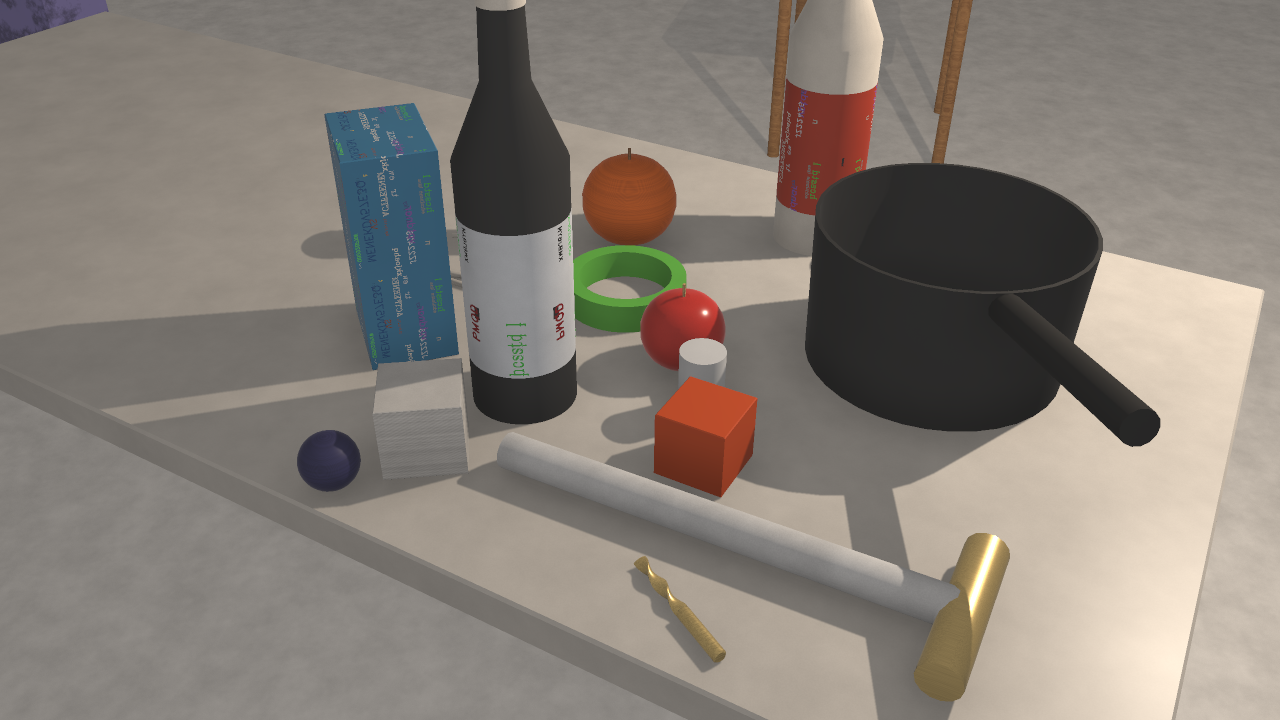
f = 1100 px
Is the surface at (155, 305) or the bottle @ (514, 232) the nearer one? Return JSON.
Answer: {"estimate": "bottle @ (514, 232)"}
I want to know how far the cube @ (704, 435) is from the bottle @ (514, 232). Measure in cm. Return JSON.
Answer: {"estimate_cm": 17.5}
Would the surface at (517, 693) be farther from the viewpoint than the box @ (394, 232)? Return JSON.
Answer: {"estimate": true}
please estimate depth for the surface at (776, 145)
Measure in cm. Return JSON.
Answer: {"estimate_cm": 259.0}
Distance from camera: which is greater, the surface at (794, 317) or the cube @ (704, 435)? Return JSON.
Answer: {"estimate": "surface at (794, 317)"}
